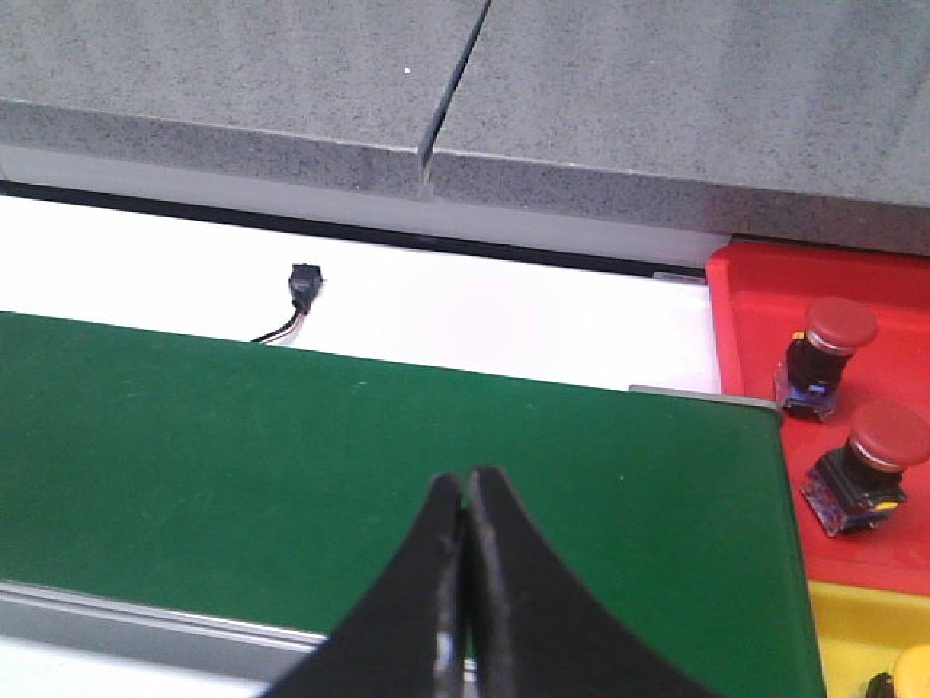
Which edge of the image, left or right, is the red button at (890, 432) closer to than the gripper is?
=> Right.
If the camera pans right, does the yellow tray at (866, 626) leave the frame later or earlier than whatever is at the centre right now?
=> Later.
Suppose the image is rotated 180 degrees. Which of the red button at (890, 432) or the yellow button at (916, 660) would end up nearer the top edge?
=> The yellow button.
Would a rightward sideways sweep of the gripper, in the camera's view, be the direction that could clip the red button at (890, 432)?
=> Yes.
